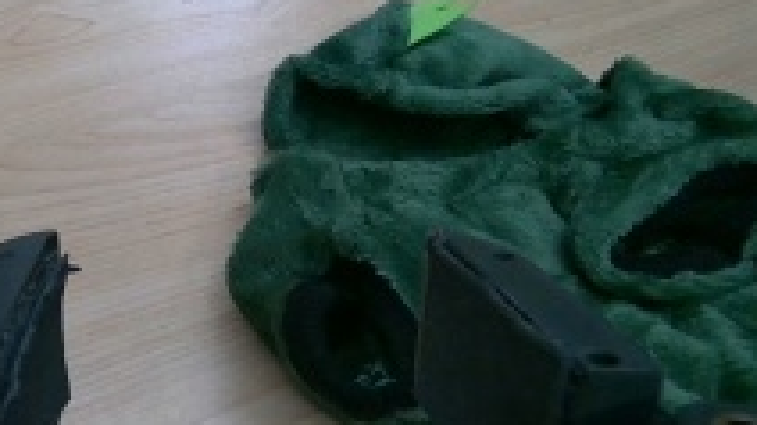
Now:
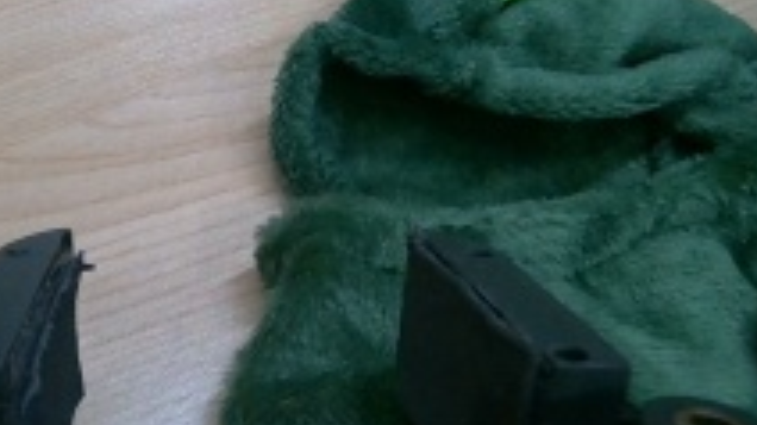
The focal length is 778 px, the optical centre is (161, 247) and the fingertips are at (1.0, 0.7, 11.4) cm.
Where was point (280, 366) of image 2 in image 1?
[262, 238]
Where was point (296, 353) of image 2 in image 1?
[272, 231]
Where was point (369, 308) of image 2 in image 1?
[316, 211]
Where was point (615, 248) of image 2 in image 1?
[473, 189]
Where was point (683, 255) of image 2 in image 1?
[515, 195]
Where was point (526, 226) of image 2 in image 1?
[415, 172]
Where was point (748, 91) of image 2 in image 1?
[566, 105]
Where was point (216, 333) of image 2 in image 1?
[224, 235]
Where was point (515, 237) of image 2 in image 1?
[408, 178]
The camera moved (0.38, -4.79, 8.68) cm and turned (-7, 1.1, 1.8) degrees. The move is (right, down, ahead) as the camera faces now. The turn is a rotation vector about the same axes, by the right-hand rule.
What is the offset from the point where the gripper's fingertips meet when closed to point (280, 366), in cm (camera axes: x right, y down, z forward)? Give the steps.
In image 1: (262, 238)
Lens distortion: small
With the camera's turn undone = (262, 238) rotated by (7, -1.1, -1.8) degrees = (246, 139)
Disparity in y = 139 - 366 = -227 px
Pixels from centre = 139 - 247 = -108 px
Depth = (focal length * move down - pixels from centre * move ahead) / disparity = (778 * (-4.79) - (-108) * 8.68) / (-227) = (-3726.62 - (-937.44)) / (-227) = -2789.18 / (-227) = 12.3 cm
Right of the camera = (x - centre x) * depth / focal length = (280 - 161) * 12.3 / 778 = 1.9 cm
Down from the camera = (y - centre y) * depth / focal length = (366 - 247) * 12.3 / 778 = 1.9 cm
Offset = (right, down, depth) - fingertips = (1.9, 1.9, 12.3) - (1.0, 0.7, 11.4) = (0.9, 1.2, 0.9) cm
Between the fingers? maybe
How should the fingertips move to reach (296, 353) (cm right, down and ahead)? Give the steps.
In image 1: (272, 231)
Lens distortion: small
With the camera's turn undone = (272, 231) rotated by (7, -1.1, -1.8) degrees = (256, 132)
Disparity in y = 132 - 353 = -221 px
Pixels from centre = 132 - 247 = -115 px
Depth = (focal length * move down - pixels from centre * move ahead) / disparity = (778 * (-4.79) - (-115) * 8.68) / (-221) = (-3726.62 - (-998.2)) / (-221) = -2728.42 / (-221) = 12.3 cm
Right of the camera = (x - centre x) * depth / focal length = (296 - 161) * 12.3 / 778 = 2.1 cm
Down from the camera = (y - centre y) * depth / focal length = (353 - 247) * 12.3 / 778 = 1.7 cm
Offset = (right, down, depth) - fingertips = (2.1, 1.7, 12.3) - (1.0, 0.7, 11.4) = (1.1, 1.0, 0.9) cm
Between the fingers? maybe
